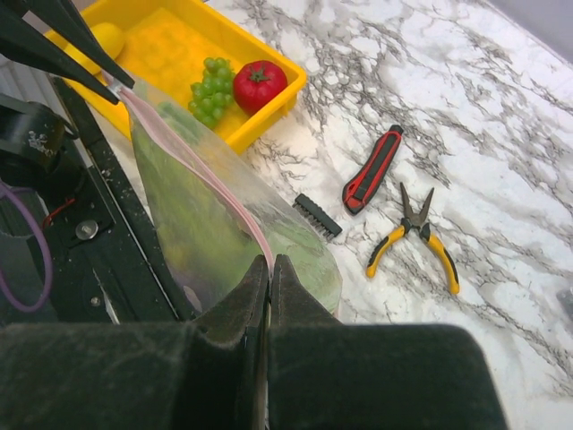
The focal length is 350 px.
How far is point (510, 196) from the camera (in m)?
0.492
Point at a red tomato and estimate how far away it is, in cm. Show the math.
Pixel: (261, 80)
Opposite edges: (236, 100), (277, 66)
Span in the image = √((277 - 236)² + (100 - 66)²) = 53 px
Physical span ≈ 7.7 cm
Distance = focal length × physical span / span in the image = 350 × 7.7 / 53 = 50.8 cm
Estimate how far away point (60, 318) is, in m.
0.438
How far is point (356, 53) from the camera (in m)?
0.602
